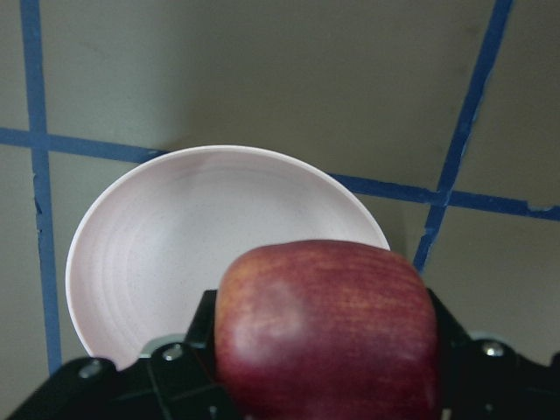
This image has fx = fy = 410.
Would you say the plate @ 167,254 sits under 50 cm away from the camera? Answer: yep
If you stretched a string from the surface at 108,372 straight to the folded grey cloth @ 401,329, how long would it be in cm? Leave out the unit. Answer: no folded grey cloth in this image
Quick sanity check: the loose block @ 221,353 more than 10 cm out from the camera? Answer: not visible
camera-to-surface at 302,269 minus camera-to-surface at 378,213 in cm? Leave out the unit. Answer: -13
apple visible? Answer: yep
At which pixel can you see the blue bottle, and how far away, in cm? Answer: blue bottle not found
